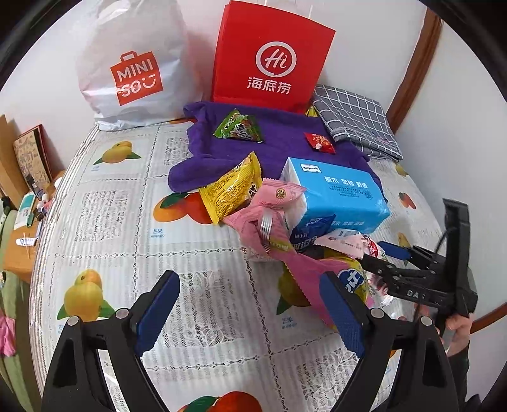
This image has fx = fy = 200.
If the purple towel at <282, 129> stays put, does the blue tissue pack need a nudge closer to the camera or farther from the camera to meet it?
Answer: Farther
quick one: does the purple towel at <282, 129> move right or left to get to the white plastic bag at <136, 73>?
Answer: Left
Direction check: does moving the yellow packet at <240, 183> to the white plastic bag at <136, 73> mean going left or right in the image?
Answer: Left
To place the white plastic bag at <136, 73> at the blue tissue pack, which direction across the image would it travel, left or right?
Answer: Right
